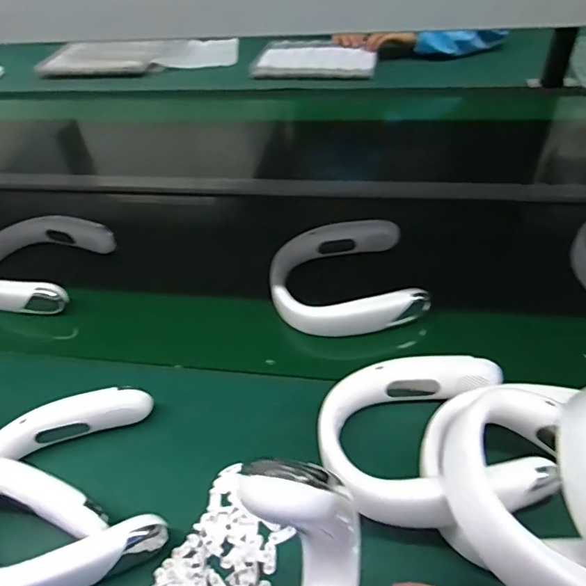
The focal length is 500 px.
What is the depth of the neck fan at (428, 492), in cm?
51.6
